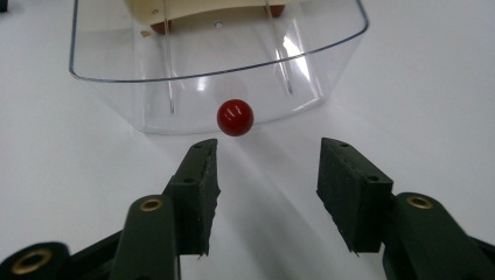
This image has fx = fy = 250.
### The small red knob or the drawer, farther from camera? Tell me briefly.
My answer is the drawer.

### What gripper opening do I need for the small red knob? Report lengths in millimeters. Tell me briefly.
Something like 17 mm.

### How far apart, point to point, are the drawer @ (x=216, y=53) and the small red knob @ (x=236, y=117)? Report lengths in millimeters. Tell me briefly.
The distance is about 98 mm.

